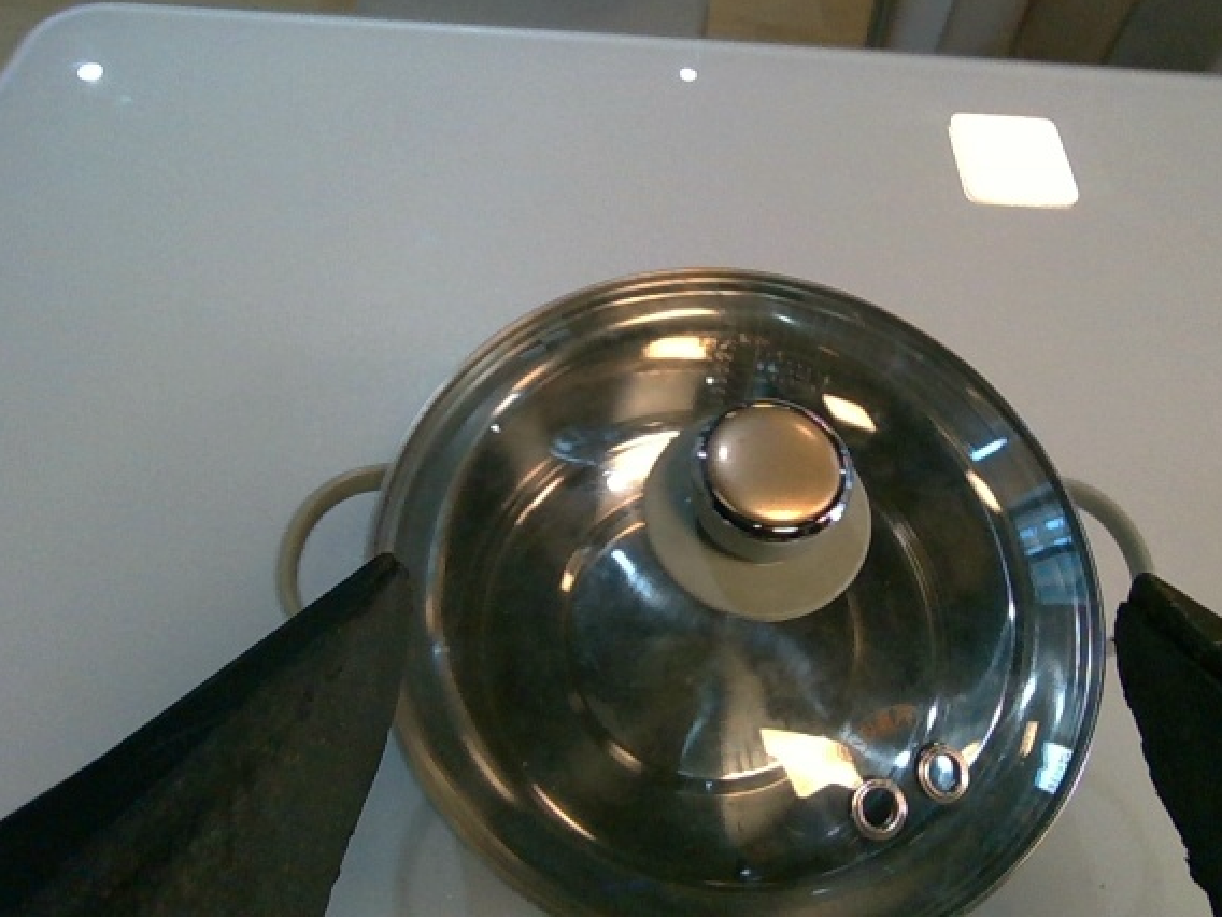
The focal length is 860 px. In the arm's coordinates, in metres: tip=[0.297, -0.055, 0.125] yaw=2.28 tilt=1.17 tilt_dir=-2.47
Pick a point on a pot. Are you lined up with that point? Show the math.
Pot: pixel (773, 595)
Where the gripper would land if it went straight down: (623, 916)
Gap right in the picture ≈ 0.032 m
Gap up in the picture ≈ 0.063 m
Picture right, in the arm's axes = (cos(yaw), sin(yaw)) = (cos(2.28), sin(2.28)) = (-0.651, 0.759)
Picture up, in the arm's axes = (-sin(yaw), cos(yaw)) = (-0.759, -0.651)
Move = gap right × picture right + gap up × picture up = 0.032 × (-0.651, 0.759) + 0.063 × (-0.759, -0.651) = (-0.069, -0.017) m
Goal = tip + move = (0.297, -0.055) + (-0.069, -0.017) = (0.228, -0.072) m
Distance to move = √((-0.069)² + (-0.017)²) = 0.071 m
Lined up (within 0.02 m)? 0.071 ≥ 0.02, so no
